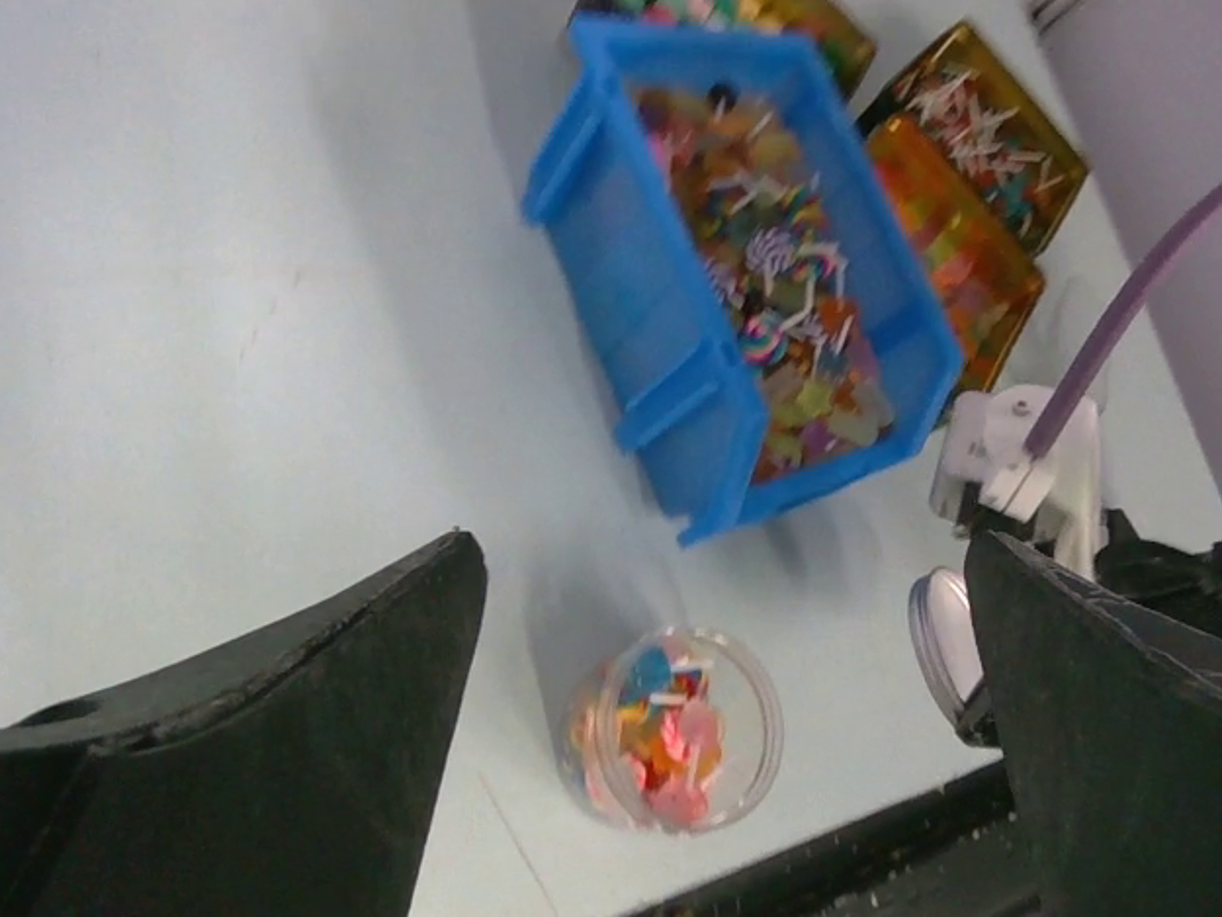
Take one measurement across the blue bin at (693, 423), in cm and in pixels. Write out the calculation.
True size ≈ 17.5 cm
Edge pixels: (577, 312), (874, 180)
Apparent size = √((874 − 577)² + (312 − 180)²) = 325 px
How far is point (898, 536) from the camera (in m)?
0.530
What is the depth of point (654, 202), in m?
0.369
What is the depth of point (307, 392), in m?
0.371
